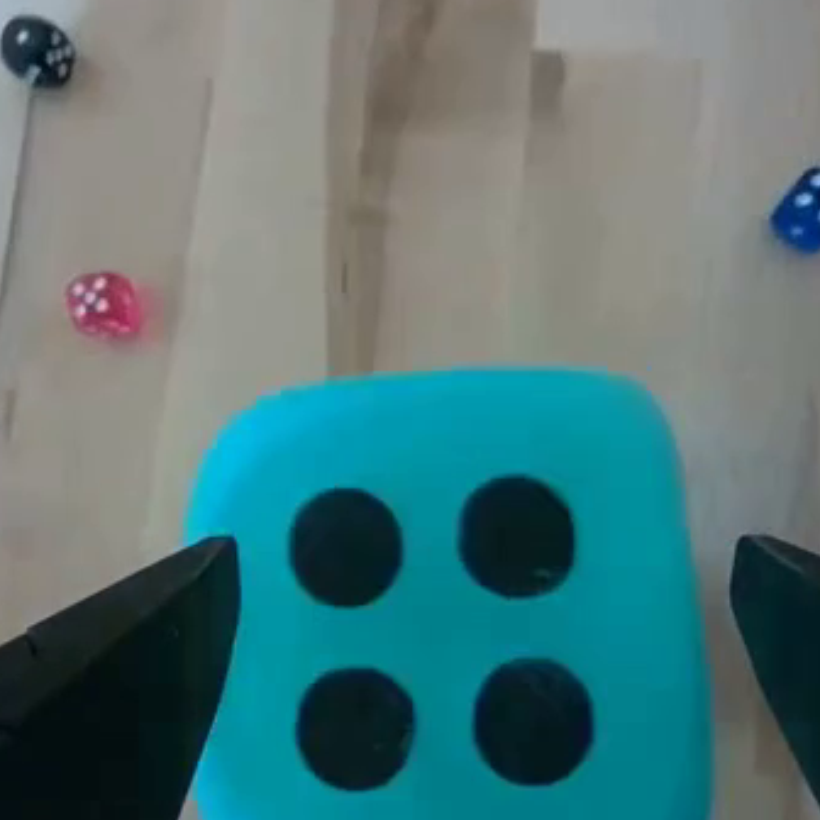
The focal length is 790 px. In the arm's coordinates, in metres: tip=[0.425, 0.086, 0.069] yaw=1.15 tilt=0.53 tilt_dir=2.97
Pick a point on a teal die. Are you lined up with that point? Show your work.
Teal die: pixel (464, 713)
Going straight down, the gripper lands at: (493, 564)
Gap right in the image ≈ -0.005 m
Gap up in the image ≈ -0.021 m
Image right, in the arm's axes = (cos(yaw), sin(yaw)) = (cos(1.15), sin(1.15)) = (0.408, 0.913)
Image up, in the arm's axes = (-sin(yaw), cos(yaw)) = (-0.913, 0.408)
Move = gap right × image right + gap up × image up = -0.005 × (0.408, 0.913) + (-0.021) × (-0.913, 0.408) = (0.017, -0.013) m
New position = tip + move = (0.425, 0.086) + (0.017, -0.013) = (0.442, 0.073) m
Length of the move = √(0.017² + (-0.013)²) = 0.021 m
Lined up (within 0.02 m)? 0.021 ≥ 0.02, so no
